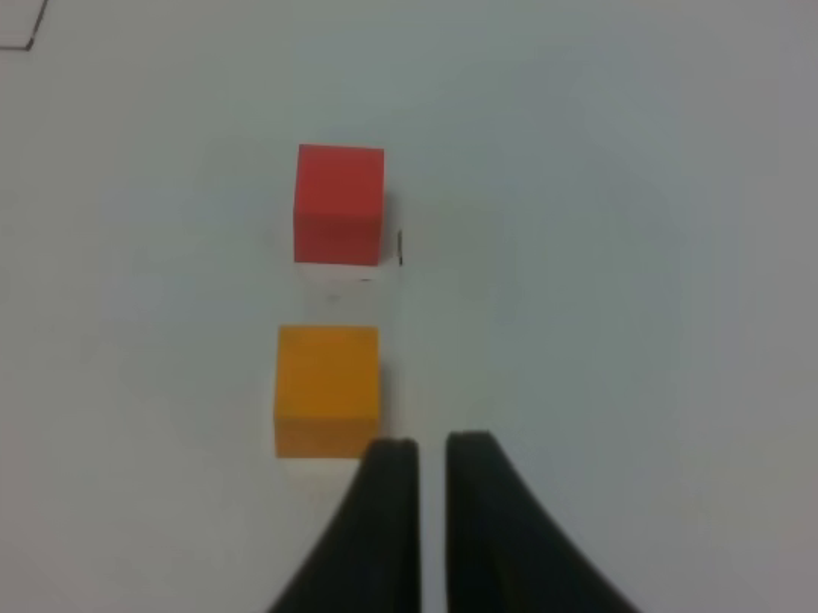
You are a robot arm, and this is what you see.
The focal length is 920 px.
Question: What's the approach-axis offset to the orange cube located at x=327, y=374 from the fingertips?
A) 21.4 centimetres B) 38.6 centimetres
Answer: A

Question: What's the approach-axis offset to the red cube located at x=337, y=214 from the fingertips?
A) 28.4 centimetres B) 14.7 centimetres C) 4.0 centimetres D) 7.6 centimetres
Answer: A

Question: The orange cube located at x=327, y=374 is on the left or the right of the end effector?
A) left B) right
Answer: A

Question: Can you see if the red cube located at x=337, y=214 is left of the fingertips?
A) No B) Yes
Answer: B

